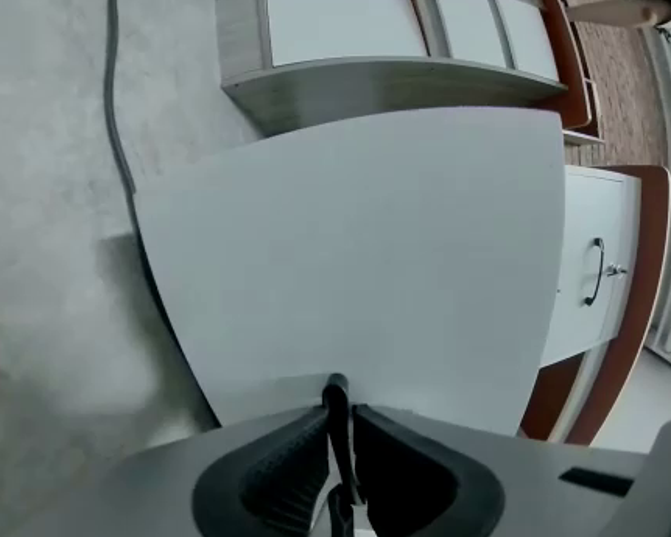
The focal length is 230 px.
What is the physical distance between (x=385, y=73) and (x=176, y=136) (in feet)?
1.22

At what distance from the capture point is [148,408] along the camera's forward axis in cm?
13.0

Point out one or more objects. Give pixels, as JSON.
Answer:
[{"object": "thin dark handle", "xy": [335, 414]}]

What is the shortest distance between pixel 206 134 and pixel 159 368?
29.5 cm

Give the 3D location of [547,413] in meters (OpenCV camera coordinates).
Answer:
(0.663, 0.439, 0.495)

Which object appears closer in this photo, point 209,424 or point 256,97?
point 209,424

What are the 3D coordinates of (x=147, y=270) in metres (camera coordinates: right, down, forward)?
(-0.152, -0.002, 0.163)

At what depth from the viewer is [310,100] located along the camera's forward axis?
0.46 m

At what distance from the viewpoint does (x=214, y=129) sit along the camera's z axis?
306 millimetres

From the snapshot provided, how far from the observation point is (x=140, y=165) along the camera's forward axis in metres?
0.16

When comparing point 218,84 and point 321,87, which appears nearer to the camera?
point 218,84

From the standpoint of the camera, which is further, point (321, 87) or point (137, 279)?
point (321, 87)

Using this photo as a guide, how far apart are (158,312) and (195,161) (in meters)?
0.19

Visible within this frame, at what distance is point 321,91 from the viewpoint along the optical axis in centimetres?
42.3

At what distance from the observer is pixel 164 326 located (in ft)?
0.56

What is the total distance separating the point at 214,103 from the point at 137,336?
35.0cm

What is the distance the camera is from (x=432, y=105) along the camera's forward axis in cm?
53.4

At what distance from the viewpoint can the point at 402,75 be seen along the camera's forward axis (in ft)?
1.23
